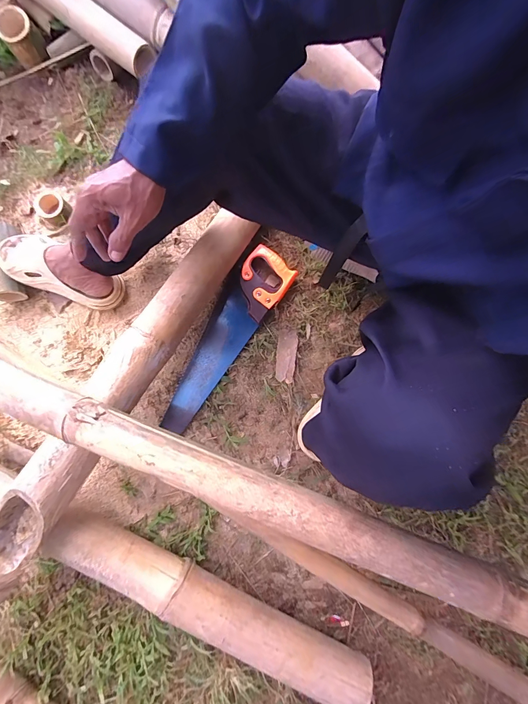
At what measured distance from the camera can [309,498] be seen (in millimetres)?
395

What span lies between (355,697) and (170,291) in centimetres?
74.0

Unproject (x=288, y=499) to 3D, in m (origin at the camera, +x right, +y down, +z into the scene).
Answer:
(0.030, 0.179, 0.390)

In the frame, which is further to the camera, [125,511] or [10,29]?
[10,29]

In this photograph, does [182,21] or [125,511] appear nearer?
[182,21]

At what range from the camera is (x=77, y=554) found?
54.2 cm

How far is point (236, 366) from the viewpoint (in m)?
0.693

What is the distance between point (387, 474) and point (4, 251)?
808 millimetres

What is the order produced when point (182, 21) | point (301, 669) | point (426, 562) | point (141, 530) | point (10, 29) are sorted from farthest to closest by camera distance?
point (10, 29)
point (141, 530)
point (301, 669)
point (426, 562)
point (182, 21)

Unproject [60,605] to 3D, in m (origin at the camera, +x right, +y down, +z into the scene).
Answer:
(-0.368, 0.459, 0.584)

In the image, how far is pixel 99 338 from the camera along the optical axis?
2.301 feet

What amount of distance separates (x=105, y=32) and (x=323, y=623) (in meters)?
1.291

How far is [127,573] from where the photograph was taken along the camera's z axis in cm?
53.8

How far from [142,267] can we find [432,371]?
2.147 ft

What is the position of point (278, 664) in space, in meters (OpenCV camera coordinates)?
(0.023, 0.505, 0.520)

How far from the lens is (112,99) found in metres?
0.792

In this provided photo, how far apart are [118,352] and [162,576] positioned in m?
0.387

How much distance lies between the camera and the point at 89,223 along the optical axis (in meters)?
0.383

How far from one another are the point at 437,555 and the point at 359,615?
36.4 centimetres

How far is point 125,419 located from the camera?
420 mm

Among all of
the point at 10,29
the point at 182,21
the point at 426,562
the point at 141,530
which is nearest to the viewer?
the point at 182,21

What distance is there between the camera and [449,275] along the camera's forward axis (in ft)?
0.876

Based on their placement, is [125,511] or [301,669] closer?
[301,669]
